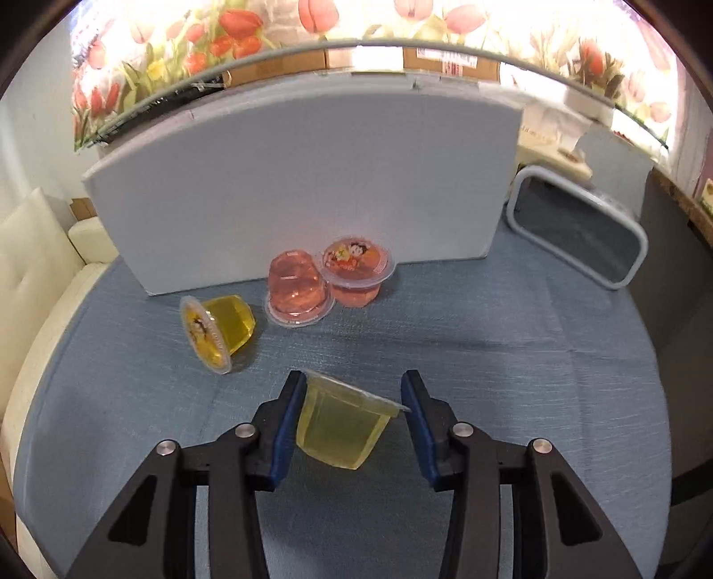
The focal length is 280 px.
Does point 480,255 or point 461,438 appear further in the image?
point 480,255

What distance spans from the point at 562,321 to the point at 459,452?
0.146 metres

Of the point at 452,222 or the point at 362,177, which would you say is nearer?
the point at 362,177

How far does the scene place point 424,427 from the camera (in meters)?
0.082

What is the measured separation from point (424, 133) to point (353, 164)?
4.2cm

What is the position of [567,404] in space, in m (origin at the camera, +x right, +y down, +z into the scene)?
(0.126, 0.056, 0.116)

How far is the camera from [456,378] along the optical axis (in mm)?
136

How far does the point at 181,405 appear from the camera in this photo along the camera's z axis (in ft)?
0.429

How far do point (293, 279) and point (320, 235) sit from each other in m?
0.035

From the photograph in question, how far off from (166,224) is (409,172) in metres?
0.154

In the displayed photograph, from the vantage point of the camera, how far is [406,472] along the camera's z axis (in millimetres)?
108

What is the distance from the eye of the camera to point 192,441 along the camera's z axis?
118 mm

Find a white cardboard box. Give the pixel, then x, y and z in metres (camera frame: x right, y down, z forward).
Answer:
(303,187), at (-0.027, -0.067, 0.141)

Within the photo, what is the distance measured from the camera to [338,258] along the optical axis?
156 millimetres

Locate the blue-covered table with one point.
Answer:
(513, 379)

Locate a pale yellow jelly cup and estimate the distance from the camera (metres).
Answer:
(343, 423), 0.102 metres

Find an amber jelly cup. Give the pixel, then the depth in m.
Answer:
[219,328], 0.125 m

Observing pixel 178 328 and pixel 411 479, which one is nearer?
pixel 411 479

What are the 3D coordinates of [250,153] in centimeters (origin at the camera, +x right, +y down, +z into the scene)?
(-5.3, -8.1, 12.0)

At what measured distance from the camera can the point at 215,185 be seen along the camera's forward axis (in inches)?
5.13

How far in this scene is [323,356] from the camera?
15.0 cm
